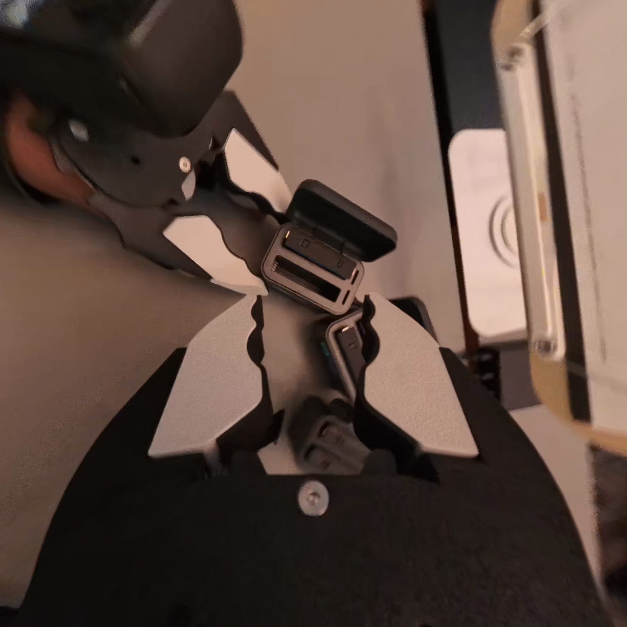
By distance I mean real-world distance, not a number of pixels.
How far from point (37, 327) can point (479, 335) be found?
1.355 feet

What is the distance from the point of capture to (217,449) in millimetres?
63

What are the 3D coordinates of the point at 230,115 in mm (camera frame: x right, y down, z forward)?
(-48, -115, 153)

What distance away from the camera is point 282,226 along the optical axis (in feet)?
0.632

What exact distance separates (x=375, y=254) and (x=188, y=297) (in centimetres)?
15.8

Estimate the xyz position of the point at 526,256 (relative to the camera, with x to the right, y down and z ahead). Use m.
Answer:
(0.147, -0.039, 0.181)

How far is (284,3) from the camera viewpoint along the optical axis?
24.1 cm

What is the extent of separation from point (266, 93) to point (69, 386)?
296mm

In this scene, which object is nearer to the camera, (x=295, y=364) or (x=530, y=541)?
(x=530, y=541)

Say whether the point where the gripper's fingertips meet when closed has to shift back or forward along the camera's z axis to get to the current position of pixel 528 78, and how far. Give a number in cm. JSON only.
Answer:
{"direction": "forward", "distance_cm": 2.6}

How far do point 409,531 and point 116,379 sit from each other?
0.790 feet

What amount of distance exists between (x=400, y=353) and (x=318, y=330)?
0.495 feet

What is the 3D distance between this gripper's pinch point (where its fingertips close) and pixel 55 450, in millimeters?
234

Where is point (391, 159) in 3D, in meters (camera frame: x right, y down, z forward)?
(0.080, -0.158, 0.270)

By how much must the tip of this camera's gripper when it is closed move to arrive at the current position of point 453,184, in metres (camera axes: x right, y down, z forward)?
(0.151, -0.131, 0.141)

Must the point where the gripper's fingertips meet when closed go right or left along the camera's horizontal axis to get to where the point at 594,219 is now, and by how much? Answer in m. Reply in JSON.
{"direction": "right", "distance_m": 0.177}

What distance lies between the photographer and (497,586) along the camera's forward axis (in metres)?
0.040

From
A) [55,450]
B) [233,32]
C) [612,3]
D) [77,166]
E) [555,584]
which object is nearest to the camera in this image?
[555,584]

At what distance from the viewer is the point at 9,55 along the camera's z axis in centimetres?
7.3

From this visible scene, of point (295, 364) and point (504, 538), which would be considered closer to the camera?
point (504, 538)

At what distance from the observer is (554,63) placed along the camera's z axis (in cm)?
16.7

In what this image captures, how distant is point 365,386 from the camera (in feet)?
0.252

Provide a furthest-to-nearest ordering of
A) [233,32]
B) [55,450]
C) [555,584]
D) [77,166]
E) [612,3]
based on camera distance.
[55,450]
[612,3]
[77,166]
[233,32]
[555,584]

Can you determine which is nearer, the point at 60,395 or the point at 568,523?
the point at 568,523

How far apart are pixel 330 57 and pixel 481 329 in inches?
12.54

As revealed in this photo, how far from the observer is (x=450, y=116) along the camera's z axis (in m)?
0.286

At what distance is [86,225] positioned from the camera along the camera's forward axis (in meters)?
0.204
